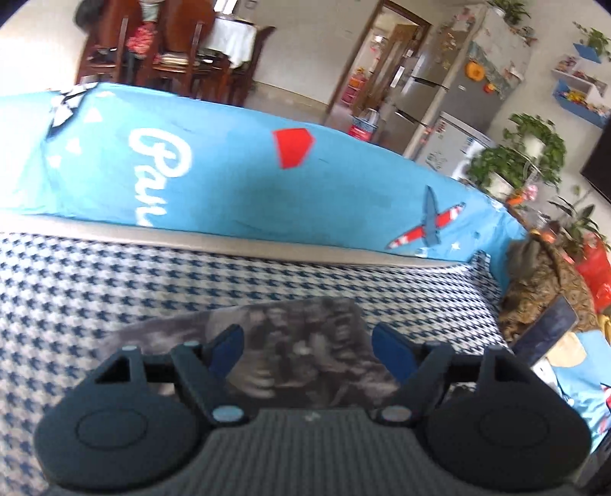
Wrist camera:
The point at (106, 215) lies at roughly 30 centimetres from the camera.
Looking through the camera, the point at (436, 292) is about 49 centimetres away.
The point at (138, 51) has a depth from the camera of 100 centimetres.
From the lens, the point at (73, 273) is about 24 centimetres away.
